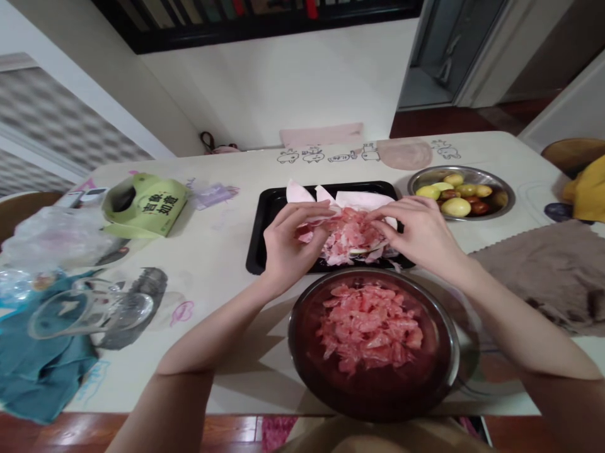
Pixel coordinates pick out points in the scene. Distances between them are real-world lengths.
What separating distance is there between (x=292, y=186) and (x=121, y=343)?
20.13 inches

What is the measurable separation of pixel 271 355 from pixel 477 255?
0.433m

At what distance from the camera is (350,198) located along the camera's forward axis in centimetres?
44.1

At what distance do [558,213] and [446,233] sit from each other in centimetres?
44.0

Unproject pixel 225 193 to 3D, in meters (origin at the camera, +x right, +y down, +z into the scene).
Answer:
(-0.205, -0.118, 0.558)

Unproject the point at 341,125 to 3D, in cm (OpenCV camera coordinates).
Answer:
(19.8, -68.2, 98.0)

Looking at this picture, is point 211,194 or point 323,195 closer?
point 323,195

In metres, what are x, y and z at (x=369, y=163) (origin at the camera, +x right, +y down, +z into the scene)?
(0.197, -0.245, 0.561)

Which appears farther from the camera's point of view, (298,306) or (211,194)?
(211,194)

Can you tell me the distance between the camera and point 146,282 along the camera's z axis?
1.511 ft

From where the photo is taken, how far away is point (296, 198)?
489 mm

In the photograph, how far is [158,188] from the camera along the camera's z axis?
0.538m

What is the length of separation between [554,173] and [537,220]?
223 millimetres

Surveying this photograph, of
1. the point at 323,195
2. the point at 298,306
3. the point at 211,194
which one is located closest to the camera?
the point at 298,306

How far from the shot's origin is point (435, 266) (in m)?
0.199

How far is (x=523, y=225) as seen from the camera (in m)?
0.369

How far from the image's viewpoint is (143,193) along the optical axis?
528 millimetres

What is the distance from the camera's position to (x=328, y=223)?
26.6 centimetres

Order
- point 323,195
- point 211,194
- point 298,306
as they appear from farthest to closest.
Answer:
point 211,194 > point 323,195 > point 298,306

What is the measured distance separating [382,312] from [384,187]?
0.347 m

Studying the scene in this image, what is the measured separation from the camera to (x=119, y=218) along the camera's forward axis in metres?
0.478

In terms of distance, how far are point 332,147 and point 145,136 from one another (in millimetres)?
727
